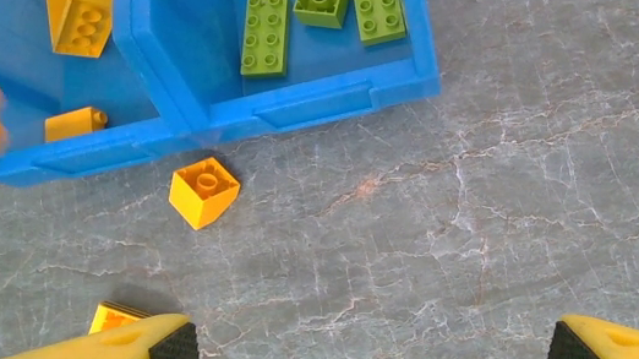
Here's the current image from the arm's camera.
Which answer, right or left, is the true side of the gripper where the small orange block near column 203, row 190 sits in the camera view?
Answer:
left
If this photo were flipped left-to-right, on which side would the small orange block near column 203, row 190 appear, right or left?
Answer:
right
